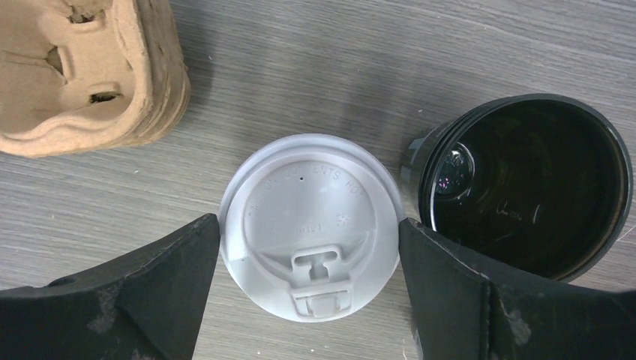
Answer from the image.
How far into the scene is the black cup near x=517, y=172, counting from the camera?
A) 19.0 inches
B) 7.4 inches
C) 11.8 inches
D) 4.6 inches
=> B)
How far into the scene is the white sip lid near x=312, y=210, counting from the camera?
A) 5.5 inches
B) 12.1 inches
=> A)
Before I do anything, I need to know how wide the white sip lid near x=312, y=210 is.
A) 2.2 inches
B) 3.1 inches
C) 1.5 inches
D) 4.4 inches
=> B)
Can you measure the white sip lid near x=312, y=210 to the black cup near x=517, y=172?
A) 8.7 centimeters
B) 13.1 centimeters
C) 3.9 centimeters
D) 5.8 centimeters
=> B)
